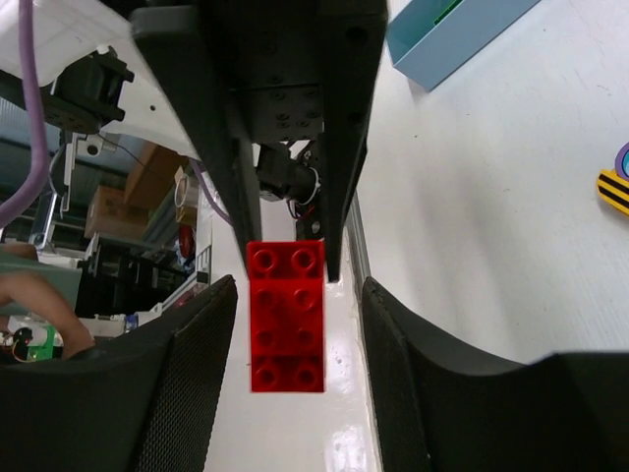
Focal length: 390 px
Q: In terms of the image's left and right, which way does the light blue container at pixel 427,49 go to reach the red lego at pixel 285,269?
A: left
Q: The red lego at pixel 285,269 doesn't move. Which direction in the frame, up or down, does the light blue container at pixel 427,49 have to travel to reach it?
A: down
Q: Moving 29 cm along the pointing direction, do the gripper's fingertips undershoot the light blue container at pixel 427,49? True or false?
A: True.
